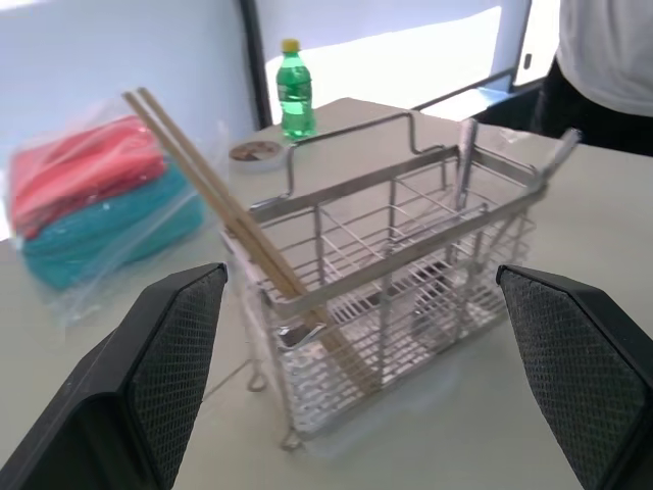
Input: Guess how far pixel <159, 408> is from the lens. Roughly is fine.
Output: 6 centimetres
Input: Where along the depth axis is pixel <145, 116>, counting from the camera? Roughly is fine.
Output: 23 centimetres
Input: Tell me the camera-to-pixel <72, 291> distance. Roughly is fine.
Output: 41 centimetres
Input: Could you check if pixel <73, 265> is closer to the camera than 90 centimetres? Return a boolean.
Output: True
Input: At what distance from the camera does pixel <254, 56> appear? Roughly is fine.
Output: 96 centimetres
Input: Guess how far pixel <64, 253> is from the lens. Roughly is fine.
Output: 42 centimetres
